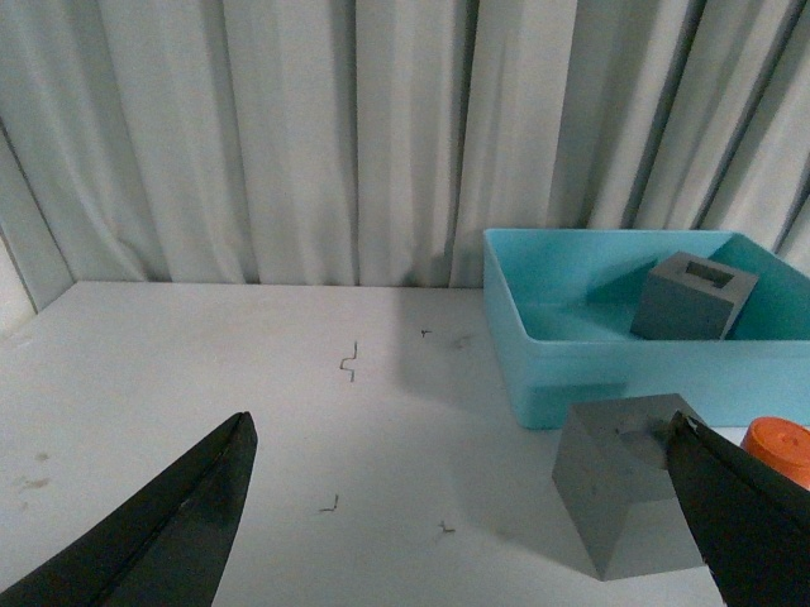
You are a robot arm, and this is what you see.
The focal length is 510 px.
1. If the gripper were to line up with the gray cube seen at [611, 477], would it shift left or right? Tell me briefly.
right
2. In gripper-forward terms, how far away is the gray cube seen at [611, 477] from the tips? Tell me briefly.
0.141 m or so.
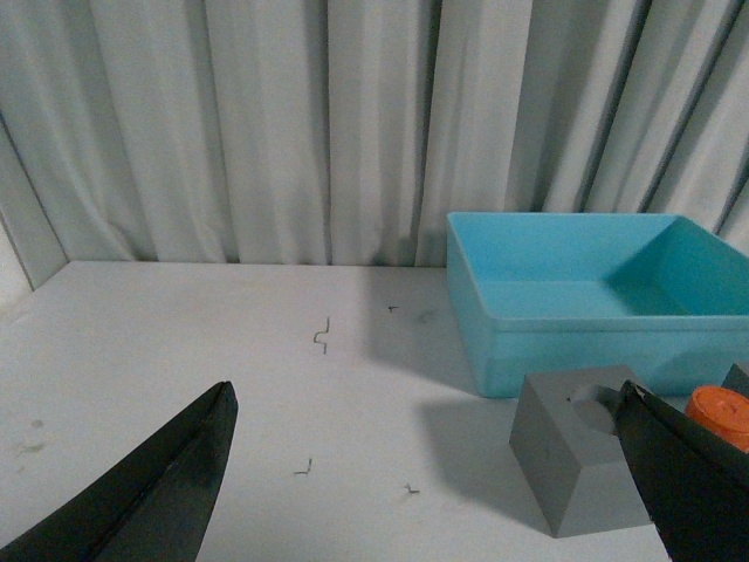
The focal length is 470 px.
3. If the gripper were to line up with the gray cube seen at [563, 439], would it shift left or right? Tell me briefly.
right
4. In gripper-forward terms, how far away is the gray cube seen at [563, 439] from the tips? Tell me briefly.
0.143 m or so.
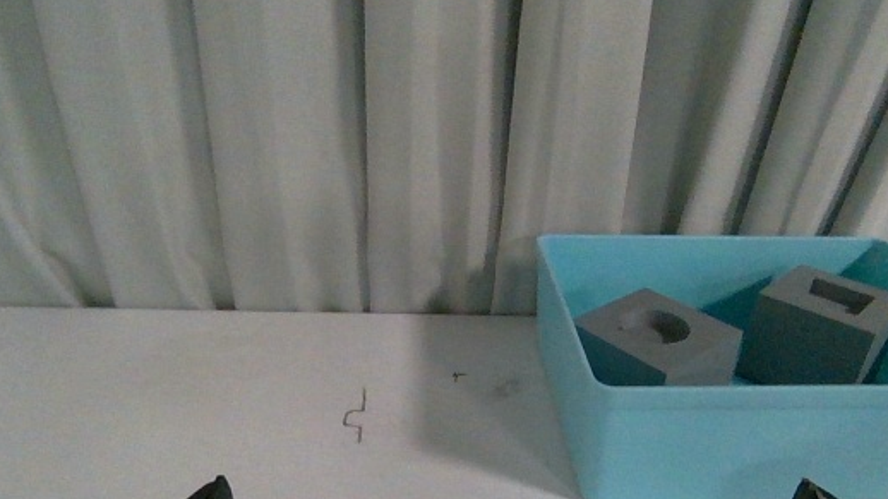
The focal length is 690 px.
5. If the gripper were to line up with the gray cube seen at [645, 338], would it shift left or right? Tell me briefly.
right
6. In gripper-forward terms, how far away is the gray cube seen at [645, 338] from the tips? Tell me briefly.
0.365 m or so.
